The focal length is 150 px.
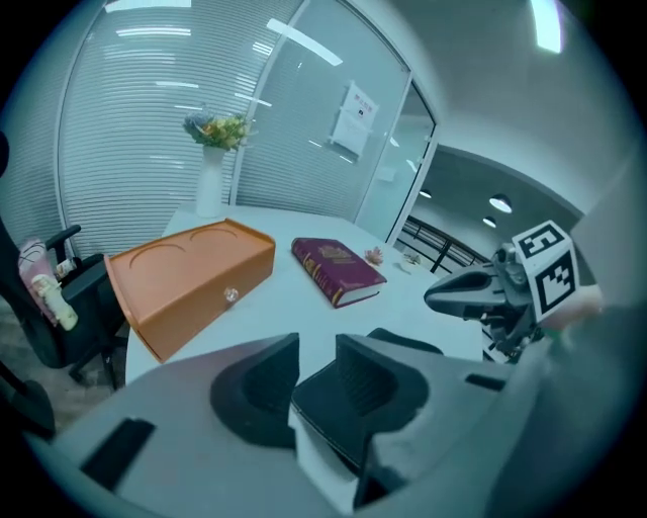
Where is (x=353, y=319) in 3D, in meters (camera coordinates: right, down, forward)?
(0.059, 0.115, 0.275)

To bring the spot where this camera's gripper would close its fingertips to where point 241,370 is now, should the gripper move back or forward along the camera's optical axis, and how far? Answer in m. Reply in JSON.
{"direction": "back", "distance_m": 0.052}

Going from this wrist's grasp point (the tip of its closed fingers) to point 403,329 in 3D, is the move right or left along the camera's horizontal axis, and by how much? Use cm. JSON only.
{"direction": "right", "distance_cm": 16.7}

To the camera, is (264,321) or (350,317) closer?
(264,321)

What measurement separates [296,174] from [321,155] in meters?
0.23

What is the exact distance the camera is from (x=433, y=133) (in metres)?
1.44

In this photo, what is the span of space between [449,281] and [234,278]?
307mm

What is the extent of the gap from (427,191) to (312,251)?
6504mm

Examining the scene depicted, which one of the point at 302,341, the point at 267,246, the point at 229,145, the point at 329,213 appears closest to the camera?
the point at 302,341

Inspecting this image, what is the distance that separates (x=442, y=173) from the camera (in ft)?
13.65

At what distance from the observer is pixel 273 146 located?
735 mm

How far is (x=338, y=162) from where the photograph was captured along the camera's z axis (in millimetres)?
1022

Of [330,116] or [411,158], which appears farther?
[411,158]

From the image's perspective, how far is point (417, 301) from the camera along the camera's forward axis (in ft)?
1.31

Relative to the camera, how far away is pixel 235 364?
0.200 feet

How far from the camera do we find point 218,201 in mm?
457

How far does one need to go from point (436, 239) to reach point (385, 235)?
0.94 meters

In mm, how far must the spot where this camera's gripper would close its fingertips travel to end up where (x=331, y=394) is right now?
118

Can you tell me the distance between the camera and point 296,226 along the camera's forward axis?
633mm

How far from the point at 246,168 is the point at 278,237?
0.57 m

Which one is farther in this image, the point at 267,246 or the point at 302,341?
the point at 267,246

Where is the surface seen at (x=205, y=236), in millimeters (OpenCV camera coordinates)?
(-205, -40, 231)

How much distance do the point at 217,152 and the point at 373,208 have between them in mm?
2029

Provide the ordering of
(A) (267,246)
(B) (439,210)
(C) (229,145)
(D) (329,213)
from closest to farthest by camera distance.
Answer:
(A) (267,246) → (C) (229,145) → (D) (329,213) → (B) (439,210)

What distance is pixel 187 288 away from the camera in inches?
5.27

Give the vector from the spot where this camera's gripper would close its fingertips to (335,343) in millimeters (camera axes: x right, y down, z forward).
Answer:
(12, 78, 109)

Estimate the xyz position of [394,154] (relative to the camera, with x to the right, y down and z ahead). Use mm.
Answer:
(845, -1215, 1471)
